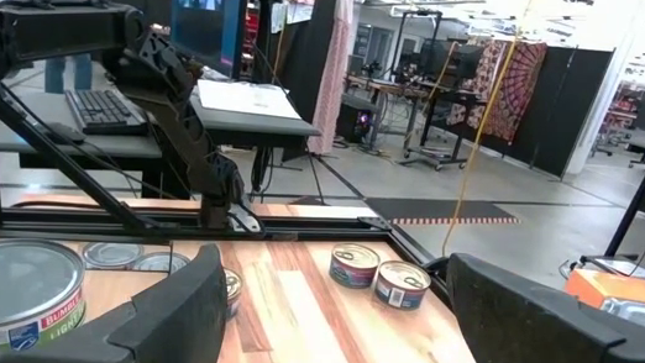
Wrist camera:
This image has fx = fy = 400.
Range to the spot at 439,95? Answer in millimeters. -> The spot at 439,95 sits about 5112 millimeters away.
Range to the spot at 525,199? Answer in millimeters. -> The spot at 525,199 sits about 4440 millimeters away.
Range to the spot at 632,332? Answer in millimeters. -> The spot at 632,332 sits about 63 millimeters away.
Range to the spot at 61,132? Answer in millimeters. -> The spot at 61,132 sits about 878 millimeters away.
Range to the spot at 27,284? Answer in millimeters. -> The spot at 27,284 sits about 232 millimeters away.
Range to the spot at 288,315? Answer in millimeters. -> The spot at 288,315 sits about 577 millimeters away.
